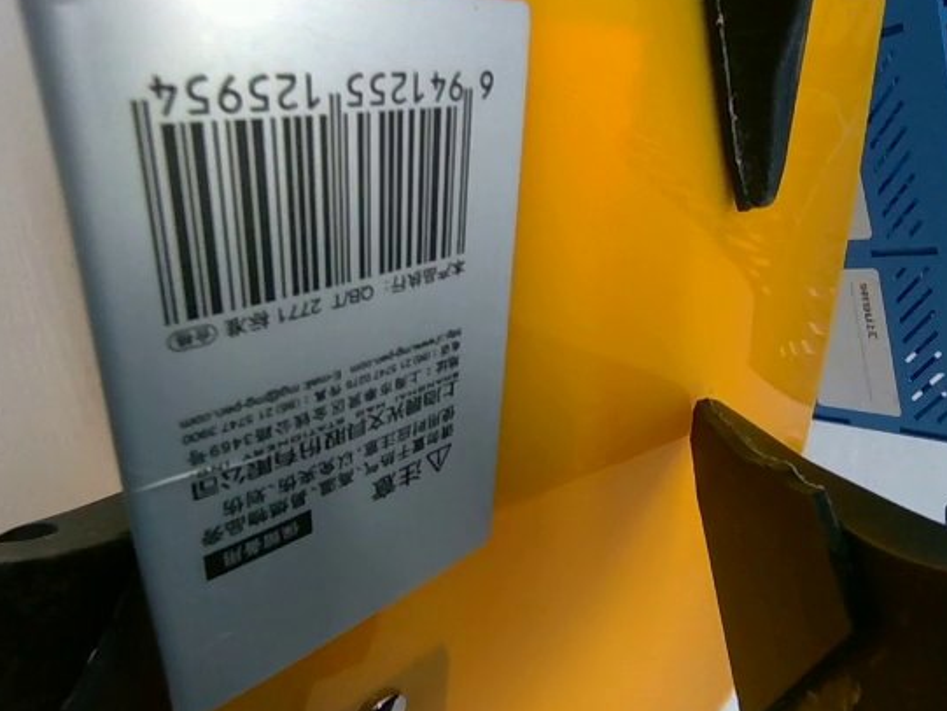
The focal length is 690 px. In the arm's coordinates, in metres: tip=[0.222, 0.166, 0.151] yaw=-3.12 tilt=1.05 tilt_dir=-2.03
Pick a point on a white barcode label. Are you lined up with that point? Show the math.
White barcode label: pixel (371, 289)
Going straight down, the gripper lands at: (521, 410)
Error right in the image: about -0.058 m
Error up in the image: about 0.021 m
Image right, in the arm's axes = (cos(yaw), sin(yaw)) = (cos(-3.12), sin(-3.12)) = (-1.000, -0.022)
Image up, in the arm's axes = (-sin(yaw), cos(yaw)) = (0.022, -1.000)
Move = error right * image right + error up * image up = -0.058 * (-1.000, -0.022) + 0.021 * (0.022, -1.000) = (0.058, -0.020) m
New position = tip + move = (0.222, 0.166) + (0.058, -0.020) = (0.280, 0.146) m
Distance to move = sqrt(0.058^2 + (-0.020)^2) = 0.061 m
Lined up (within 0.02 m)? 0.061 >= 0.02, so no
